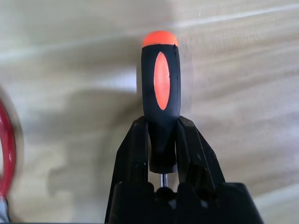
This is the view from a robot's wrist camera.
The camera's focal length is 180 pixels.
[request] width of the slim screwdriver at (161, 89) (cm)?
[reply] 2.2 centimetres
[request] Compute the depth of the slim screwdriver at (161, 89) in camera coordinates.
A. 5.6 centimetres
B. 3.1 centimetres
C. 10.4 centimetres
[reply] C. 10.4 centimetres
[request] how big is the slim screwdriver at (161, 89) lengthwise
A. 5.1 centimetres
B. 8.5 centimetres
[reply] B. 8.5 centimetres
